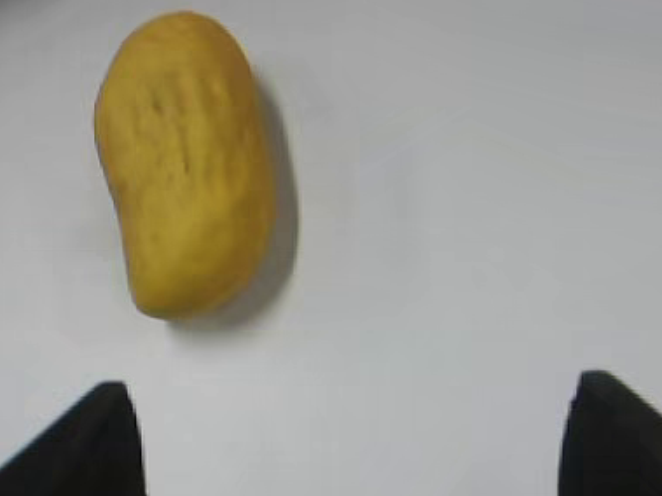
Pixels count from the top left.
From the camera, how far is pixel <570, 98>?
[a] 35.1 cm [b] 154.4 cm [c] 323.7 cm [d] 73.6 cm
a
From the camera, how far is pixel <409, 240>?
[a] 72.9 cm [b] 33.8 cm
b
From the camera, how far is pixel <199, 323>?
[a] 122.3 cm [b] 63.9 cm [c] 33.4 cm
c
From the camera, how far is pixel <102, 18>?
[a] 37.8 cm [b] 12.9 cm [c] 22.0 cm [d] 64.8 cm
a
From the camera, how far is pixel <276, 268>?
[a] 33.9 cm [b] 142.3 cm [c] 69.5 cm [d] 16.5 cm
a
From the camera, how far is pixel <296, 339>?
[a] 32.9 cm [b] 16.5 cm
a
